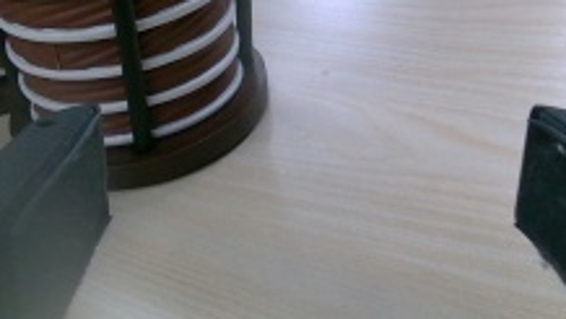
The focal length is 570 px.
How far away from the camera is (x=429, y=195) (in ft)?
0.62

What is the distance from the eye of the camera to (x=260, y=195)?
0.20 meters

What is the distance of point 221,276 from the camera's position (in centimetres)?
17.1

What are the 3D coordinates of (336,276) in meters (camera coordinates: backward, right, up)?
(-0.168, 0.015, -0.033)

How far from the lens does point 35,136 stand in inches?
3.26

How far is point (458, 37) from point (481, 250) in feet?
0.43

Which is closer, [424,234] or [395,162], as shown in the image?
[424,234]

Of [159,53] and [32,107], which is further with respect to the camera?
[32,107]

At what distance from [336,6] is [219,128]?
0.443 feet

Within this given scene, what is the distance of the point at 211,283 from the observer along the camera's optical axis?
16.9 centimetres

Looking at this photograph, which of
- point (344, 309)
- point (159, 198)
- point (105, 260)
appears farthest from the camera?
point (159, 198)

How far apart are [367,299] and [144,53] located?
10.3 cm

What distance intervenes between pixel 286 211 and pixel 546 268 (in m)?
0.08

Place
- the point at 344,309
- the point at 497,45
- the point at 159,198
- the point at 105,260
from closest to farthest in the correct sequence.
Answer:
the point at 344,309 < the point at 105,260 < the point at 159,198 < the point at 497,45

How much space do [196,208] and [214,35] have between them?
0.06m

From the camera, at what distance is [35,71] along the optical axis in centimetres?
18.8

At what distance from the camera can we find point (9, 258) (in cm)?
6.5

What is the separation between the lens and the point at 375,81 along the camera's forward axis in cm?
24.6

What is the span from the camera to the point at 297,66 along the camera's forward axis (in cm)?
26.2

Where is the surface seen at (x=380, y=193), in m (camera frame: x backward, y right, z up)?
(-0.192, 0.032, -0.011)

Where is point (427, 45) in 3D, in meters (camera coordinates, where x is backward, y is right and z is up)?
(-0.265, 0.068, 0.054)

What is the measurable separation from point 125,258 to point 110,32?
7.1cm

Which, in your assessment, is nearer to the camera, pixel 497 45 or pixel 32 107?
pixel 32 107
